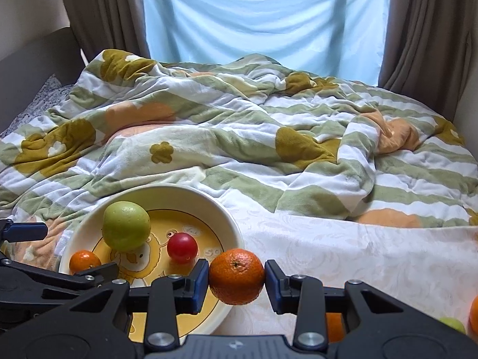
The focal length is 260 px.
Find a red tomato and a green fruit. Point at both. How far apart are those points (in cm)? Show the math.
Red tomato: at (181, 245), depth ≈ 23.8 cm
Green fruit: at (126, 223), depth ≈ 23.7 cm
Gap in the image plane ≈ 6.0 cm
Depth gap = 23.8 - 23.7 = 0.1 cm
Distance = sqrt(gap in the image plane^2 + depth gap^2) = sqrt(6.0^2 + 0.1^2) = 6.0 cm
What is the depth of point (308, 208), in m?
0.46
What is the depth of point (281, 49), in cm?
114.7
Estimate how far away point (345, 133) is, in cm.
63.9
